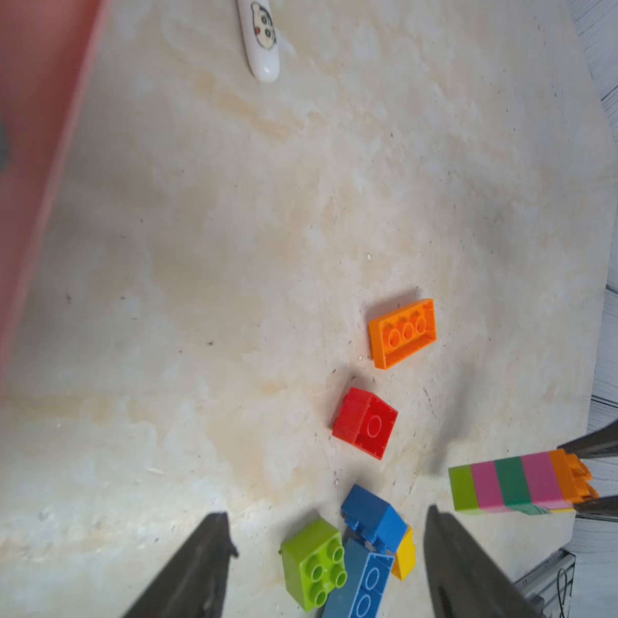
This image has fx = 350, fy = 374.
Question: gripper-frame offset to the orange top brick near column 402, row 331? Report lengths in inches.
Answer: In the end effector's own frame, reaching the orange top brick near column 402, row 331 takes a move of 2.3 inches to the right, 0.9 inches down and 6.0 inches forward.

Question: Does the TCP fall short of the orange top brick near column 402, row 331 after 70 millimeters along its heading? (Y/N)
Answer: Y.

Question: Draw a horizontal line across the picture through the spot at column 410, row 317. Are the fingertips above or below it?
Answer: The fingertips appear below the spot at column 410, row 317 in the picture.

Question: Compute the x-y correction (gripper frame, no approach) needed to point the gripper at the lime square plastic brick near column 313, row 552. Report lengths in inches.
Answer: Move 0.1 inches to the left and 4.2 inches down.

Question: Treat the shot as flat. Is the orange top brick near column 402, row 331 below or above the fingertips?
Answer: In the shot, the orange top brick near column 402, row 331 is above the fingertips.

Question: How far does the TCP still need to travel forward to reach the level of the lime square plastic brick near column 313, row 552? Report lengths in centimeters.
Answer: About 5.8 centimeters along the axis.

